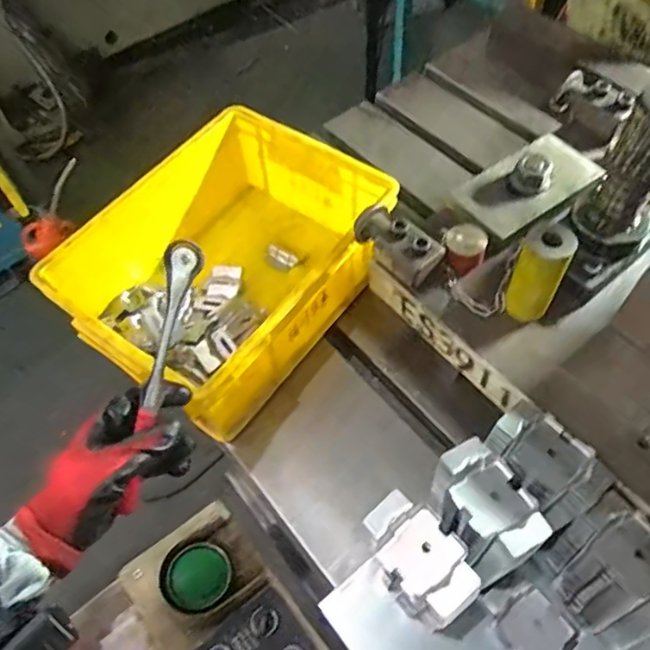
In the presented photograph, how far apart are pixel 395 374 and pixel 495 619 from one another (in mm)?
270

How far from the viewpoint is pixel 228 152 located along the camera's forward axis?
760 millimetres

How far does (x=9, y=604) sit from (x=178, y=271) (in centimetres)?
25.3

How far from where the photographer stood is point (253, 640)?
2.113 ft

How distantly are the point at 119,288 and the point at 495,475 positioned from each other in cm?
50.9

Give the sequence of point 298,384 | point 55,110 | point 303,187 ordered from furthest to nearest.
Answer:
point 55,110 > point 303,187 > point 298,384

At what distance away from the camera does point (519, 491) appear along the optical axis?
0.457m

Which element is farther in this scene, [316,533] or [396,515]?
[316,533]

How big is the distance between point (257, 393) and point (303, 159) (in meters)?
0.292

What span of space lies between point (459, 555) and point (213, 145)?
0.560 metres

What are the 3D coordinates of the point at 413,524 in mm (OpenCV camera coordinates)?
(69, 155, 447)

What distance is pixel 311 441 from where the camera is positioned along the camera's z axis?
24.82 inches

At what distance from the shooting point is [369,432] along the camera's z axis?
632 mm

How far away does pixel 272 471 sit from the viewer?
2.003 feet

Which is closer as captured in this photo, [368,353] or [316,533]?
[316,533]

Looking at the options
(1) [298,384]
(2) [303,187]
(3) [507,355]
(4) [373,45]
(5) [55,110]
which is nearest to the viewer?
(3) [507,355]

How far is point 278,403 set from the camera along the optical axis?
0.664 metres

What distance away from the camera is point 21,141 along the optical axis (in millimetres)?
2472

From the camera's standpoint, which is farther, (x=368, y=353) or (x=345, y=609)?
(x=368, y=353)

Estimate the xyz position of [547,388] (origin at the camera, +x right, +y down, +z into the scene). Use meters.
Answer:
(0.191, 0.054, 0.494)

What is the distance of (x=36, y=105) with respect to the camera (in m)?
2.346

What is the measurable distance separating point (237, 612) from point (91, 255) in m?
0.447

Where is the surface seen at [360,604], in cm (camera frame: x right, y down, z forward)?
(3.3, 26.2, 53.9)
